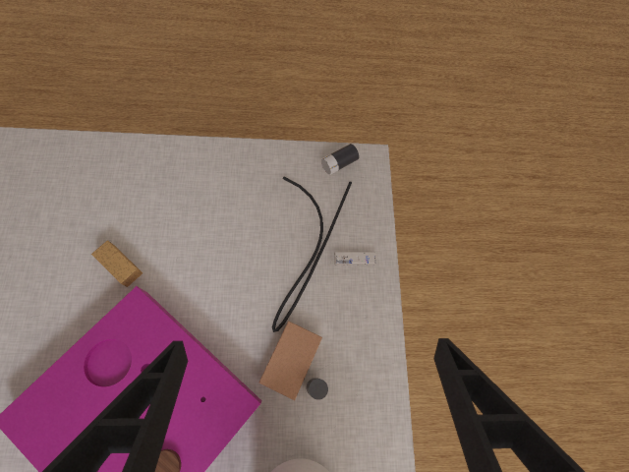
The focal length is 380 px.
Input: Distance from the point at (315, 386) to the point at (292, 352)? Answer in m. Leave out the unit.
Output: 0.048
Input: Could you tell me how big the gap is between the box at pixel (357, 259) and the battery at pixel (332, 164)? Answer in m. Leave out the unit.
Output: 0.115
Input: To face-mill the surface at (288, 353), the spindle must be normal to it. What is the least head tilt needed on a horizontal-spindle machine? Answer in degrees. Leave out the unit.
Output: 90
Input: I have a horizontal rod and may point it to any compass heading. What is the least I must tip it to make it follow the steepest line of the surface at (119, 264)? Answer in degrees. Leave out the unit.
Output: 0
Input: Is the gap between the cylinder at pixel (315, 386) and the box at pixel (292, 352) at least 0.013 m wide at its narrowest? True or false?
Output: False.
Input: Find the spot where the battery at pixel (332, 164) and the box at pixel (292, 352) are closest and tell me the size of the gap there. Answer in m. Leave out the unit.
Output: 0.216
